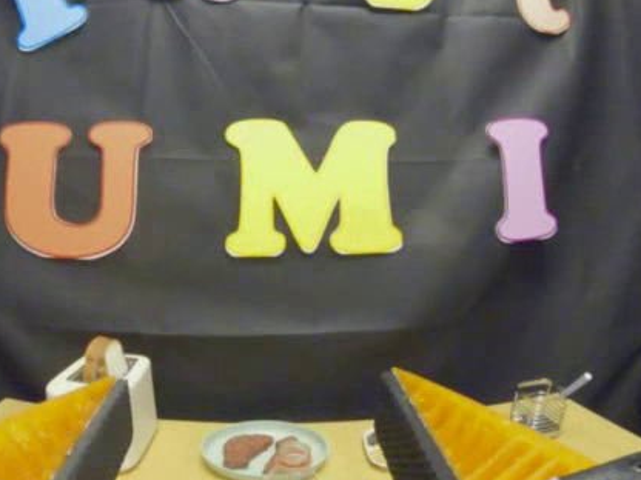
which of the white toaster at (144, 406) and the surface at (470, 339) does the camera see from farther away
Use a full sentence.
Between the white toaster at (144, 406) and the surface at (470, 339), the greater distance from the camera belongs to the surface at (470, 339).
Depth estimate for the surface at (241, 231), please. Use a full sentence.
The surface at (241, 231) lies at roughly 0.915 m from the camera.
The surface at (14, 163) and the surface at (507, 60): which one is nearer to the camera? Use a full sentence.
Between the surface at (507, 60) and the surface at (14, 163), the nearer to the camera turns out to be the surface at (14, 163).
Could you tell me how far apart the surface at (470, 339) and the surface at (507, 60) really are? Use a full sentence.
Going straight from the surface at (470, 339) to the surface at (507, 60) covers 0.689 m.
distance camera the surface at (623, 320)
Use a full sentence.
The range from the camera to the surface at (623, 320) is 1.032 m.
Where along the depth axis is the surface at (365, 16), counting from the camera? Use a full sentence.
The camera's distance to the surface at (365, 16) comes out to 0.954 m.
